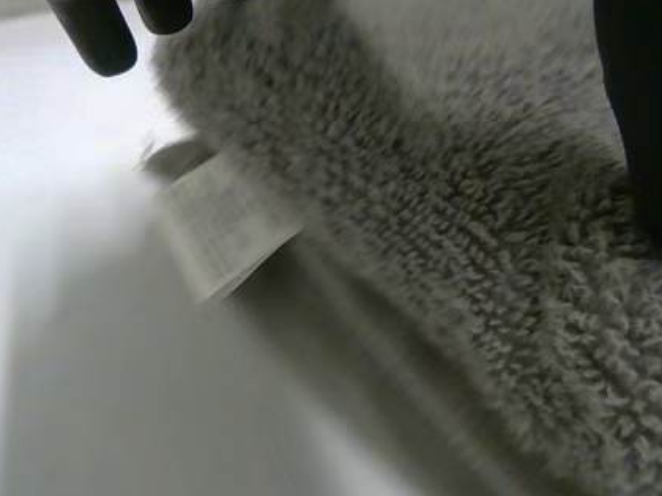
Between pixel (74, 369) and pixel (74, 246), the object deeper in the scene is pixel (74, 246).
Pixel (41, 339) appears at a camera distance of 30.3 centimeters.
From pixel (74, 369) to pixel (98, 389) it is 1.7 centimeters.
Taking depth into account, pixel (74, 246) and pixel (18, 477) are 12.5 centimeters apart.
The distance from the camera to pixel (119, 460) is 26.8 centimeters.
